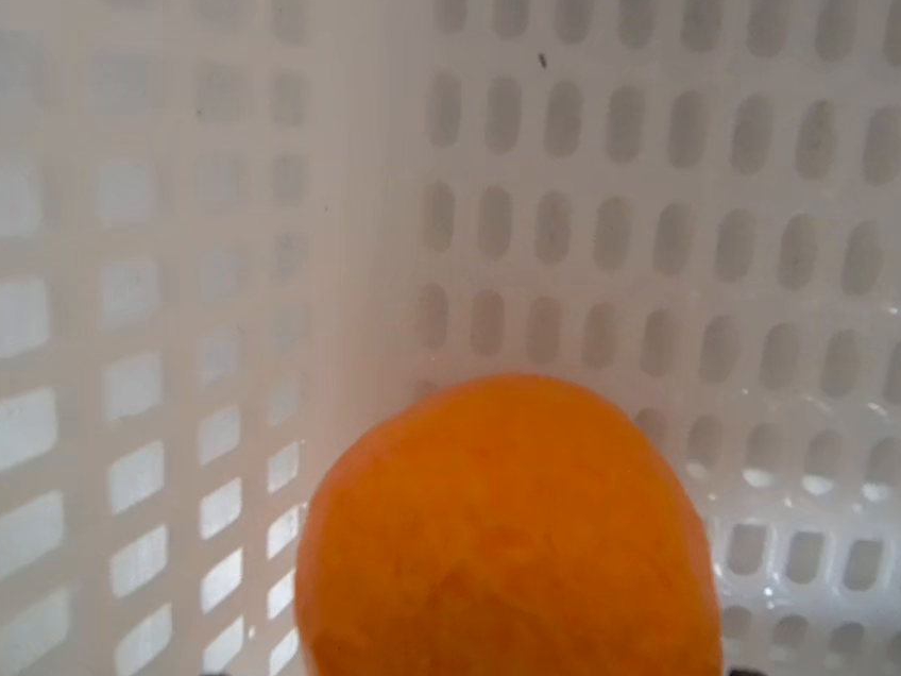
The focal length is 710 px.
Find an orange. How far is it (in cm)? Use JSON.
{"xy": [504, 573], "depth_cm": 8.1}
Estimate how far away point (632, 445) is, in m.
0.095
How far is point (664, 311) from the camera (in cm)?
11.8
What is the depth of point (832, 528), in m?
0.122
